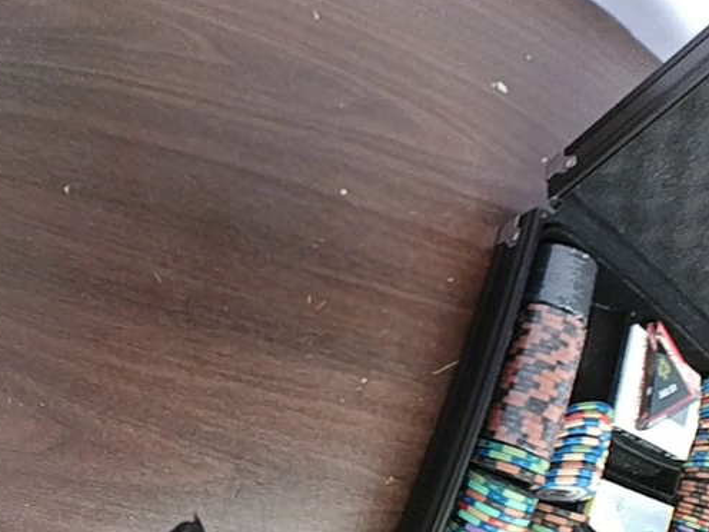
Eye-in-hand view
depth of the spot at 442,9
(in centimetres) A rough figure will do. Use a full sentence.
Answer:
The distance between the lens and the spot at 442,9 is 29cm.
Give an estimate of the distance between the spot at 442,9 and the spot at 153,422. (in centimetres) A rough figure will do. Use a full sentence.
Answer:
The spot at 442,9 and the spot at 153,422 are 30cm apart.
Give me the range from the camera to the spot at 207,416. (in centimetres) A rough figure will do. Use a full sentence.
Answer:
The depth of the spot at 207,416 is 19cm.
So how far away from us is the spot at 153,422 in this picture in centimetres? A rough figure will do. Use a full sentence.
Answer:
The camera's distance to the spot at 153,422 comes out to 18cm.
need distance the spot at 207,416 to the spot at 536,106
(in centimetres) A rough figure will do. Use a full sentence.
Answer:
The spot at 207,416 and the spot at 536,106 sit about 28cm from each other.
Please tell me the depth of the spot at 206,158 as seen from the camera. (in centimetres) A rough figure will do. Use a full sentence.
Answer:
The z-distance from the camera to the spot at 206,158 is 21cm.
